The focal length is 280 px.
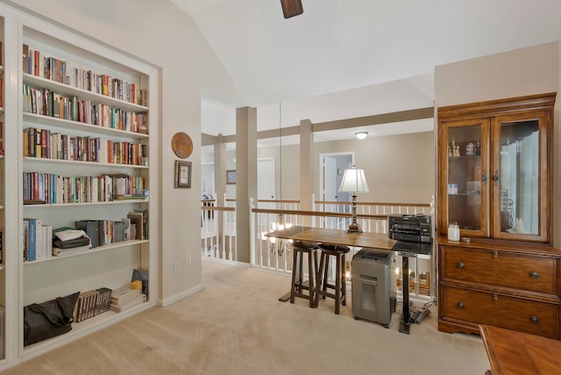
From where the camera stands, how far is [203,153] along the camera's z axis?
10133mm

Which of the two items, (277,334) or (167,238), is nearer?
(277,334)

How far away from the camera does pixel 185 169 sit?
307 cm

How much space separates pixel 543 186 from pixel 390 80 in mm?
1827

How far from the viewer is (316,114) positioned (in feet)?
19.0

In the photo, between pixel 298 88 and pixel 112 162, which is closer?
pixel 112 162

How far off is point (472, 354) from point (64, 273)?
10.9 ft

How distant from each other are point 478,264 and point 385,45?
2230 mm

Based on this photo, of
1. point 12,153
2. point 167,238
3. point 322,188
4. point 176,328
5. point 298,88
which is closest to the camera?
point 12,153

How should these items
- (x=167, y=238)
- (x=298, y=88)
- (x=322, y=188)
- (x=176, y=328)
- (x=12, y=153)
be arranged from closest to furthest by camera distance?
(x=12, y=153) < (x=176, y=328) < (x=167, y=238) < (x=298, y=88) < (x=322, y=188)

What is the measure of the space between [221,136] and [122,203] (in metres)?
4.56

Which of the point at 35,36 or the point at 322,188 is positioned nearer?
the point at 35,36

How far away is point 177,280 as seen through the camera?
9.91ft

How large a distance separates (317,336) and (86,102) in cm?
277

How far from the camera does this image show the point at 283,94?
3.88 m

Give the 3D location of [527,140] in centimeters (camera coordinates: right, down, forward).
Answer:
(201, -38, 226)

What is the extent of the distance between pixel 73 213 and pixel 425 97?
5.08m

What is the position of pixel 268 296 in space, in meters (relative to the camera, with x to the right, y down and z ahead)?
(-0.13, 1.23, 3.13)

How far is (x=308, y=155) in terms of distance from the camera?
619 cm

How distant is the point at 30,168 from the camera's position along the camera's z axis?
2.17 m

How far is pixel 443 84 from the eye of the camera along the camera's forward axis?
2740 mm

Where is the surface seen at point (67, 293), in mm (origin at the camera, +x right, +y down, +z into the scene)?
(-1841, 919, 2402)

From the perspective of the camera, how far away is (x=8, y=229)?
187 centimetres
